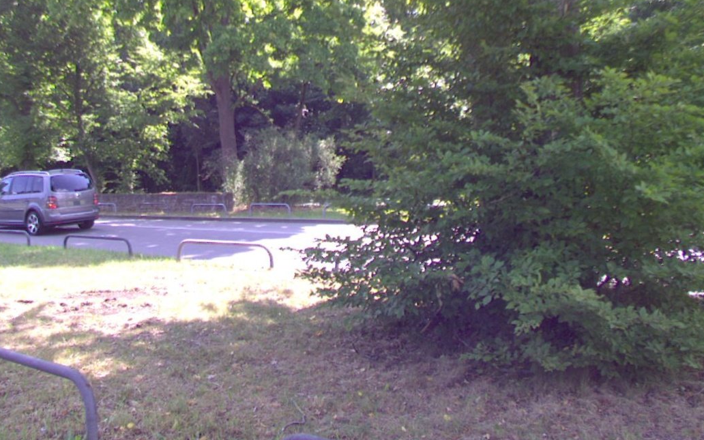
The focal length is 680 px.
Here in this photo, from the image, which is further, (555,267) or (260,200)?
(260,200)

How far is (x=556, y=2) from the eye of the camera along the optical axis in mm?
4324

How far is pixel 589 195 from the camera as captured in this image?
4.21 metres

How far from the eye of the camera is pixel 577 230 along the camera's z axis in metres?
4.21

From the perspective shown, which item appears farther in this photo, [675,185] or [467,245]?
[467,245]

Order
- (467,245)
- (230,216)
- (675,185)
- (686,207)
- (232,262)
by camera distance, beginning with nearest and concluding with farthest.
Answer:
1. (675,185)
2. (686,207)
3. (467,245)
4. (232,262)
5. (230,216)

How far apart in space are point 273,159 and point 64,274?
1732 centimetres

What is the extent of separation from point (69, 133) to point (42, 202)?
15614mm

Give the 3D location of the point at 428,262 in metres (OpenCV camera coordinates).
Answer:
(0.52, 0.28, 4.89)

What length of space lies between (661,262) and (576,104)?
98 centimetres

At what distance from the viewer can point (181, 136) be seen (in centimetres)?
4633

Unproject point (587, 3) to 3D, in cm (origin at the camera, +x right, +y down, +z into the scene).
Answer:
(146, -134, 446)

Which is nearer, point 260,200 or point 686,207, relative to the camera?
point 686,207

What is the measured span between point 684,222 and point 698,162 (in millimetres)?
447

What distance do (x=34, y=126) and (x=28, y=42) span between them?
15.1 feet

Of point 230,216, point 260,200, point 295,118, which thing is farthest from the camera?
point 295,118

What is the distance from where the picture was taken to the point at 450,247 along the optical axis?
5.27 metres

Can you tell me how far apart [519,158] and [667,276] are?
1.24 meters

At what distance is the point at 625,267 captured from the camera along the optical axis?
4074 mm

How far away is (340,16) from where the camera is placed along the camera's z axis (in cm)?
529

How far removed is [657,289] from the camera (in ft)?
16.7

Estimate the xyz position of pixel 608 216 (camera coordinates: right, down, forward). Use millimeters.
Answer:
(1474, -30, 4244)

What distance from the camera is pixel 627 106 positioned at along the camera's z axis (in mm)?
4480
